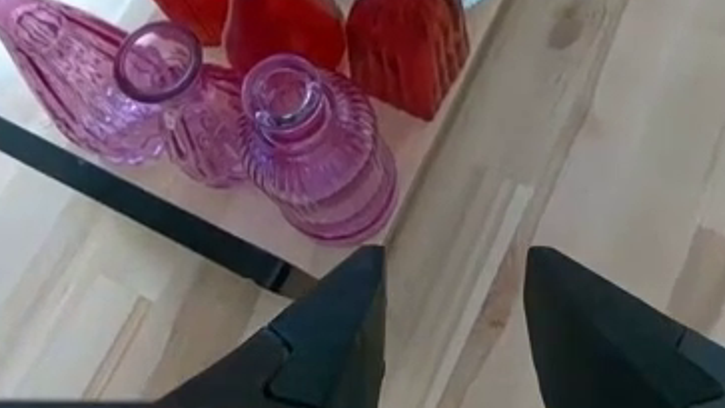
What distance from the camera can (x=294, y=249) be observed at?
353mm

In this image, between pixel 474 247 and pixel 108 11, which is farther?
pixel 108 11

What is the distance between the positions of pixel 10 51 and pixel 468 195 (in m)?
0.250

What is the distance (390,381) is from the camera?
37.2cm

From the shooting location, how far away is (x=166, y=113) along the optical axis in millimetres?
301

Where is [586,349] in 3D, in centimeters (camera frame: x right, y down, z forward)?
(2.8, 1.8, 7.9)

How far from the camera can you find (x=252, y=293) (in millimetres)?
397

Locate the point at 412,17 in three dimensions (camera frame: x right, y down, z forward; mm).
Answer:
(23, -85, 287)

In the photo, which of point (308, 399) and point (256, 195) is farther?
point (256, 195)

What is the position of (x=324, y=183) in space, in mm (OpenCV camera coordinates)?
(-15, -9, 270)

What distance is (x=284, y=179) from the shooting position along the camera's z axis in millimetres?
264

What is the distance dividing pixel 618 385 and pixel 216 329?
347 mm

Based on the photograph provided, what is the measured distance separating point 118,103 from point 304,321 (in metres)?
0.286

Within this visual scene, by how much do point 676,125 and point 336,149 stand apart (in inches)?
9.37

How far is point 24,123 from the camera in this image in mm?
451

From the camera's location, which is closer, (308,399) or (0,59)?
(308,399)

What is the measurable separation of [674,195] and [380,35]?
0.205 m

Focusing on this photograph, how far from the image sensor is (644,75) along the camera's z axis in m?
0.395

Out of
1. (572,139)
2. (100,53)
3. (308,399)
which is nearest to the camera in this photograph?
(308,399)

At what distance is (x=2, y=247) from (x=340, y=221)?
250 millimetres

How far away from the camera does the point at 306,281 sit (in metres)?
0.229

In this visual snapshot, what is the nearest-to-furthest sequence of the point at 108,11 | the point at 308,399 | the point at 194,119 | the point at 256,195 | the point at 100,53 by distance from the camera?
1. the point at 308,399
2. the point at 194,119
3. the point at 100,53
4. the point at 256,195
5. the point at 108,11

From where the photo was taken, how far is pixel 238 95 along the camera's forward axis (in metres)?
0.307
